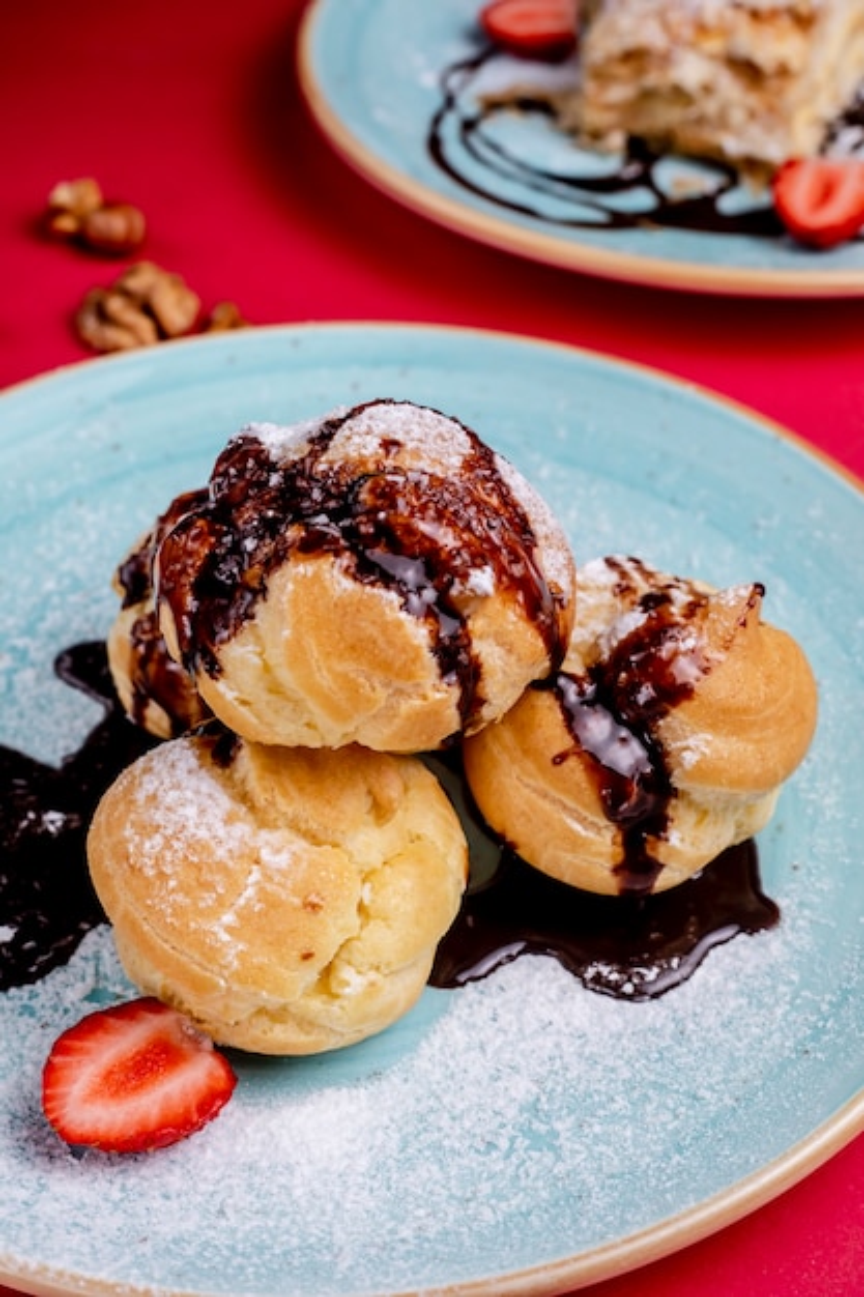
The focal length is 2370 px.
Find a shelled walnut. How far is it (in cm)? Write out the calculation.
Position in the image: (137, 309)
Opposite edges: (77, 326), (195, 295)
Size in pixels = √((195 - 77)² + (326 - 295)²) = 122 px
Actual size ≈ 2.7 cm
Depth = focal length · actual size / size in pixels = 2370 · 2.7 / 122 = 52.5 cm
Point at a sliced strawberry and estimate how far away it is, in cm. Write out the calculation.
Position in the image: (133, 1078)
Opposite edges: (42, 1090), (231, 1068)
Size in pixels = √((231 - 42)² + (1090 - 1068)²) = 190 px
Actual size ≈ 2.8 cm
Depth = focal length · actual size / size in pixels = 2370 · 2.8 / 190 = 34.9 cm
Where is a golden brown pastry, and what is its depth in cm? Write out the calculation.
Position in the image: (363, 583)
Opposite edges: (160, 591), (570, 570)
Size in pixels = √((570 - 160)² + (591 - 570)²) = 411 px
Actual size ≈ 6.0 cm
Depth = focal length · actual size / size in pixels = 2370 · 6.0 / 411 = 34.6 cm
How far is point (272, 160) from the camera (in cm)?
60.5
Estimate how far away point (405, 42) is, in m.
0.62
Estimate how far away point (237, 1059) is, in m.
0.36
